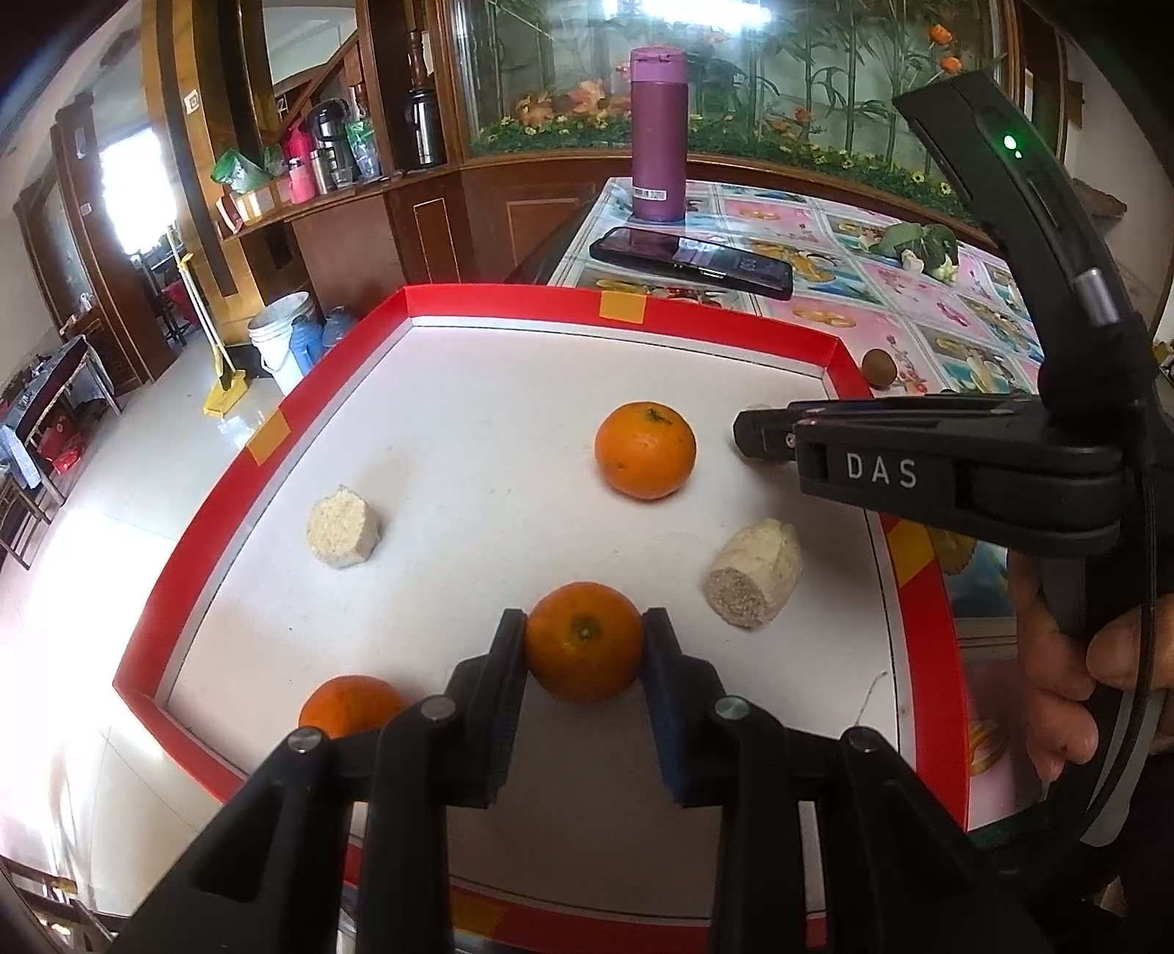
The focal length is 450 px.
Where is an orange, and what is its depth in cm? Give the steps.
Position in the image: (646, 448)
Edges: (598, 430), (692, 469)
Apparent span = √((692 - 598)² + (469 - 430)²) = 102 px
Physical span ≈ 3.5 cm
Depth = focal length · physical span / apparent span = 450 · 3.5 / 102 = 15.4 cm
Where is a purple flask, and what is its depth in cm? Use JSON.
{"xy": [658, 177], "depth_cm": 39.6}
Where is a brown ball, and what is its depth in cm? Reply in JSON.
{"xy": [878, 365], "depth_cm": 22.0}
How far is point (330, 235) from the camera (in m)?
1.127
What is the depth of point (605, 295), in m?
0.226
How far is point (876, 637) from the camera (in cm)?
12.3
